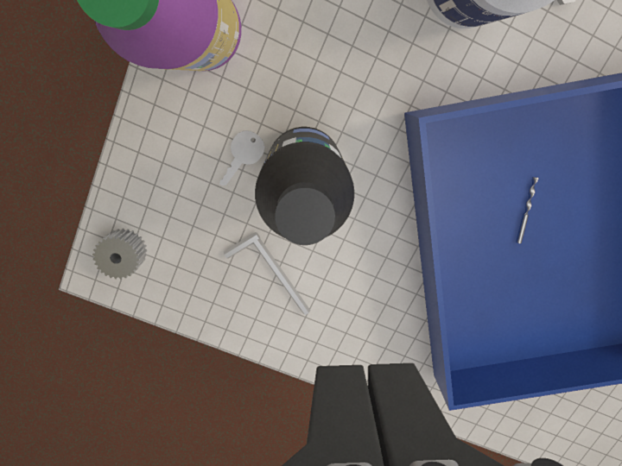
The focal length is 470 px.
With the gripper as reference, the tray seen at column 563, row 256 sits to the right.
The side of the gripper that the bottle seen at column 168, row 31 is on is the left.
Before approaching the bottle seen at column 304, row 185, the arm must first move 13mm left and 18mm up.
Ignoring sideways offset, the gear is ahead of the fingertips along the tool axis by 276mm.
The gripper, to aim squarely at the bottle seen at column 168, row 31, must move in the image up.
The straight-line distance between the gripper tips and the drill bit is 339mm.
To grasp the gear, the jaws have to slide left.
